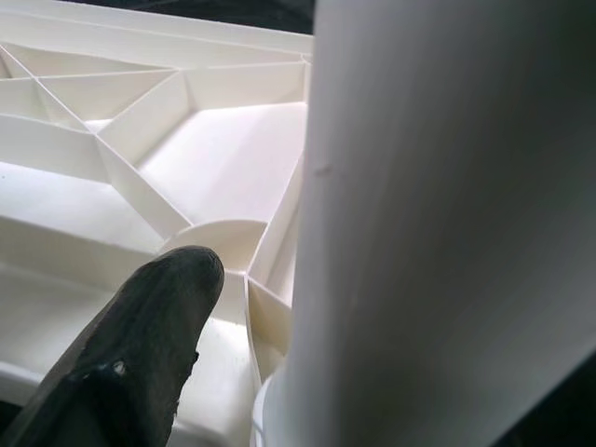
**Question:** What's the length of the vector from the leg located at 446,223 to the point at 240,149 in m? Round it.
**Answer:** Roughly 0.21 m.

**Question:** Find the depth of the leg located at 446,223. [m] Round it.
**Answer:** Roughly 0.06 m.

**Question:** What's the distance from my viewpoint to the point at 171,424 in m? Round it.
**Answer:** Roughly 0.06 m.

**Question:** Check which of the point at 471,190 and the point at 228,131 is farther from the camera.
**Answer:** The point at 228,131.

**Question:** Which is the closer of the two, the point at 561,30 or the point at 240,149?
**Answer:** The point at 561,30.

